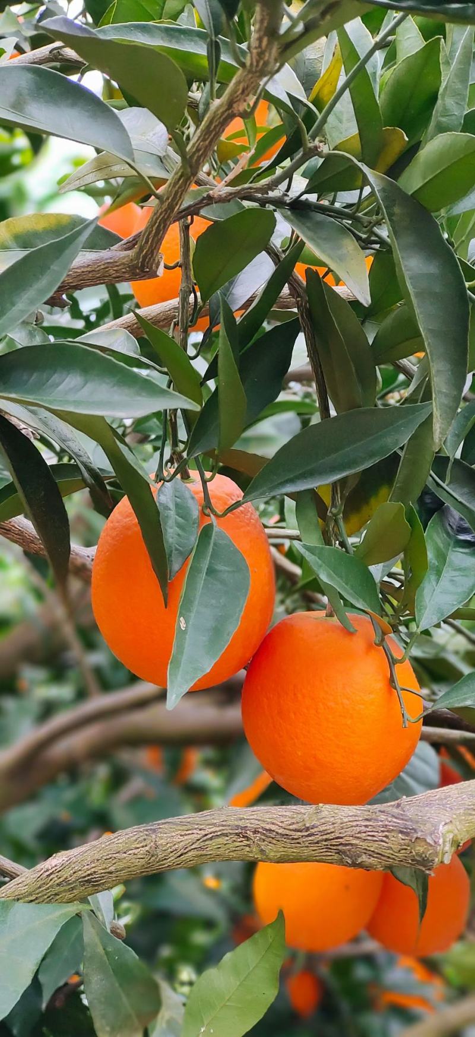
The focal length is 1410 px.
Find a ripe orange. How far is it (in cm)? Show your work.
Pixel: (144, 600)
Endpoints: (98, 626), (266, 543)
Apparent size = sqrt((266 - 98)^2 + (626 - 543)^2) = 187 px
Physical size: about 7.3 cm
Distance from the camera = focal length * physical size / apparent size = 1410 * 7.3 / 187 = 55.0 cm
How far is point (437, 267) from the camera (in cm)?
48.2
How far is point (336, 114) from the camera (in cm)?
54.6
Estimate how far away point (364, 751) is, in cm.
55.3
